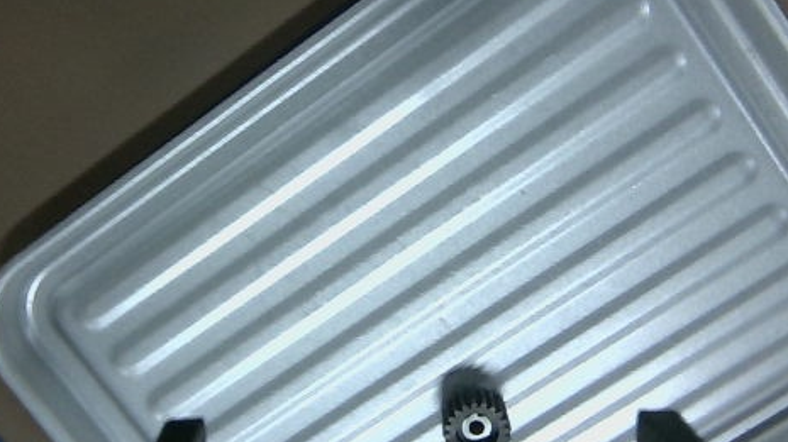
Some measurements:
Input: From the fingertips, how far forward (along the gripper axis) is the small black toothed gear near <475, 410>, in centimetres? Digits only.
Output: 9.4
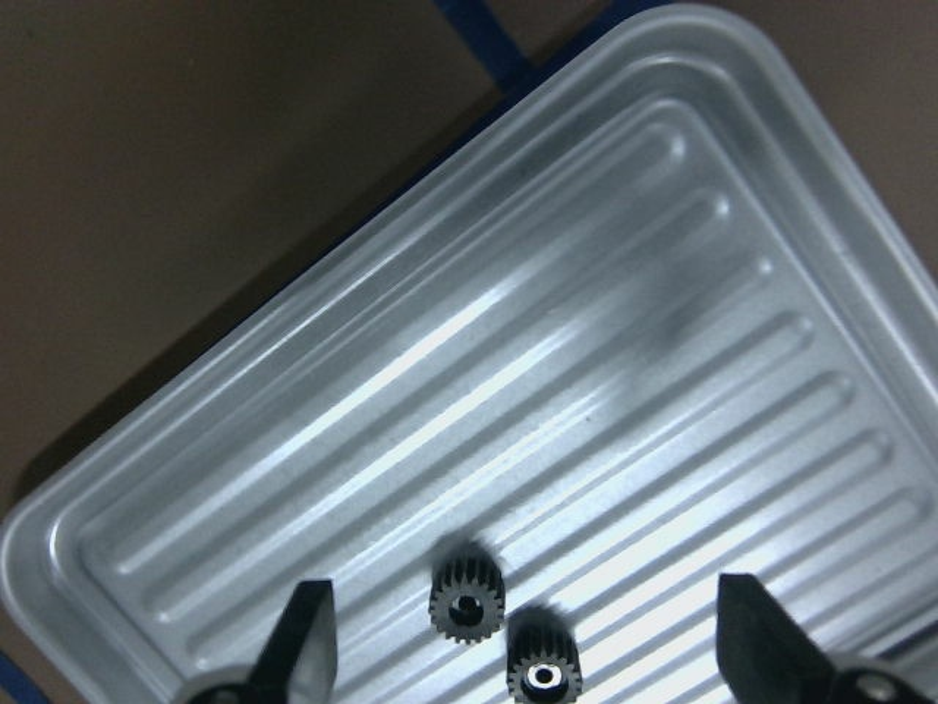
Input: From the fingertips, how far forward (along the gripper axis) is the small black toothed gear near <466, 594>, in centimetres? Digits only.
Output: 4.1
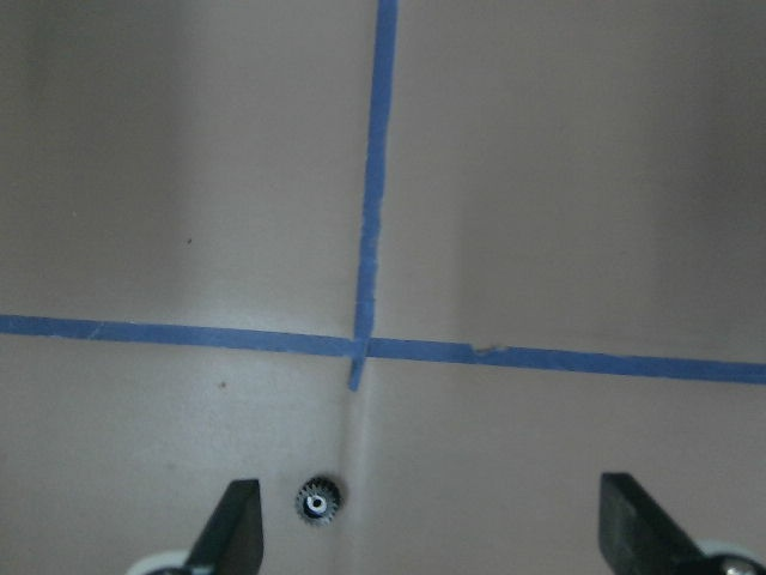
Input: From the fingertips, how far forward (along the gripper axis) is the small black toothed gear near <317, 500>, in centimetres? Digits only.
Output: 11.5
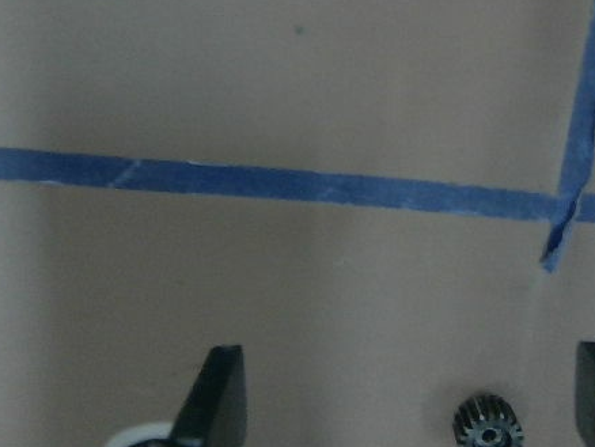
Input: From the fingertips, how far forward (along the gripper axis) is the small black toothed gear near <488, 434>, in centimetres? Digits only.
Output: 4.7
